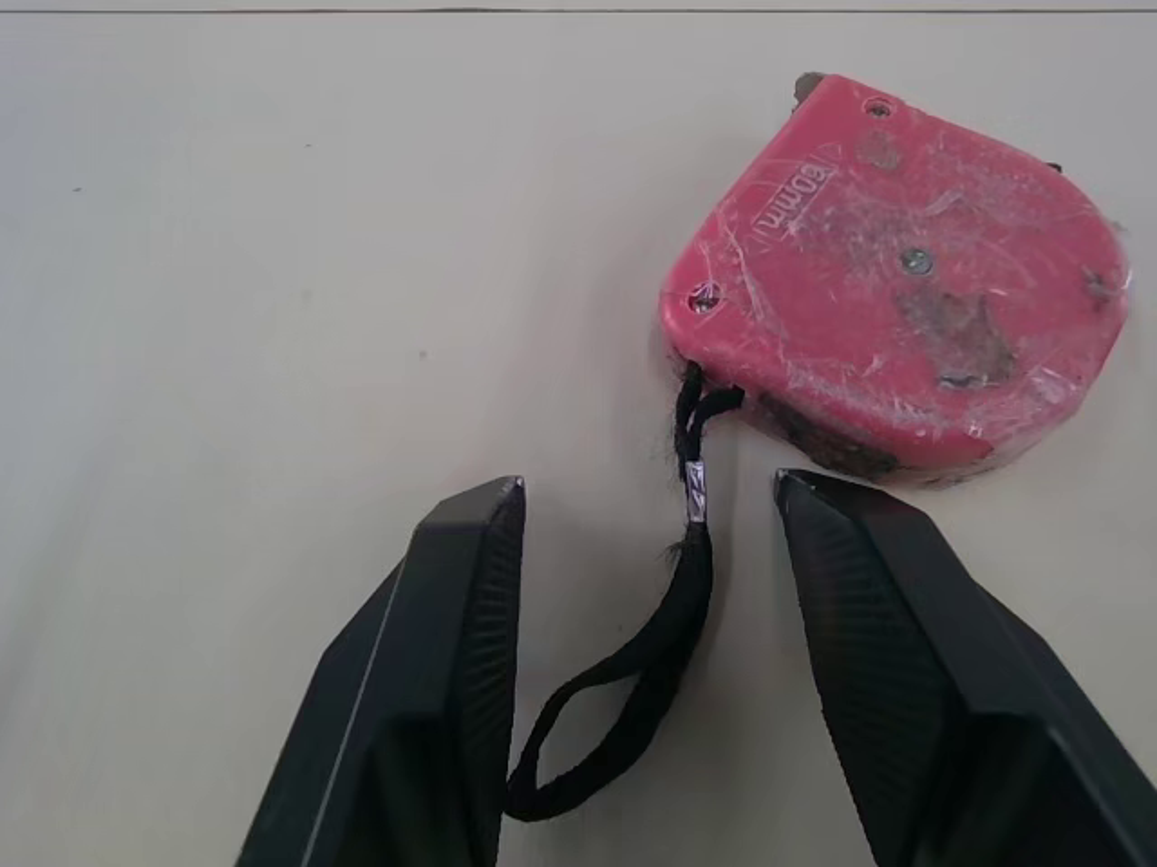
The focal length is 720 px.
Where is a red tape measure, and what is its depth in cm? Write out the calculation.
Pixel: (895, 271)
Edge pixels: (729, 191), (1080, 402)
Span in the image = √((1080 − 729)² + (402 − 191)²) = 410 px
Physical span ≈ 5.6 cm
Distance = focal length × physical span ÷ span in the image = 720 × 5.6 ÷ 410 = 9.8 cm
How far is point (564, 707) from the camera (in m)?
0.091
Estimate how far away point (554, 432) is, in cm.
11.0
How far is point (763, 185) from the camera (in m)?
0.109
